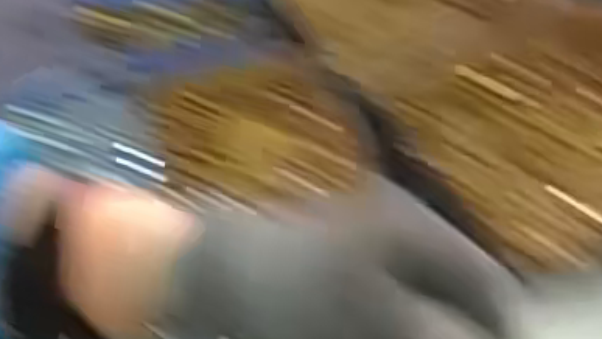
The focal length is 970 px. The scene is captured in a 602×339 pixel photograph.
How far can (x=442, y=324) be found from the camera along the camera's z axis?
1.163 feet

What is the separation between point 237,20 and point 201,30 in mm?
28

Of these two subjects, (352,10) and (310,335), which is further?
(352,10)

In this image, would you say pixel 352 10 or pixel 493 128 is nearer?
pixel 493 128

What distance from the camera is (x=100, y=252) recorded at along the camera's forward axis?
40.4 centimetres

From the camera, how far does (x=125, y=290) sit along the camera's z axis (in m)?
0.405

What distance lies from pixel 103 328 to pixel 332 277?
0.357 feet

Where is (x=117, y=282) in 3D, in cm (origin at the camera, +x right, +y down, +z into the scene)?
(-7.6, 4.7, 40.4)

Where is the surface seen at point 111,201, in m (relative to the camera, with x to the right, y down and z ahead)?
(-0.080, 0.013, 0.410)

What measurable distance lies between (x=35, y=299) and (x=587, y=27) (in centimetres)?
45.1

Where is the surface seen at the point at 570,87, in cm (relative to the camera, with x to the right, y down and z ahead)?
(19.2, -5.8, 69.6)

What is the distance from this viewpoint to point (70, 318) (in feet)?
1.355

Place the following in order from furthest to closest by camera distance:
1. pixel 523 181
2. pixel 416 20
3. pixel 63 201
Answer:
pixel 416 20 > pixel 523 181 > pixel 63 201

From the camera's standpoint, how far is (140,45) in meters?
0.724

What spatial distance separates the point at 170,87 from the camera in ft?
2.255

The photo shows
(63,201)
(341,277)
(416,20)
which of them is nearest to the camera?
(341,277)

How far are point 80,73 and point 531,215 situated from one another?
1.069 ft

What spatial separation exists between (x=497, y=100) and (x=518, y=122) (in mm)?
22

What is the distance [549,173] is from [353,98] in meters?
0.144

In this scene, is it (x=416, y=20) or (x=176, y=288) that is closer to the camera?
(x=176, y=288)

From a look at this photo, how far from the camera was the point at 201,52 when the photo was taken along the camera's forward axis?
27.88 inches

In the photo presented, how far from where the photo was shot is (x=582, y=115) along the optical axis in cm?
68.8

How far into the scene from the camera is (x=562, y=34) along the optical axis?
0.706 m
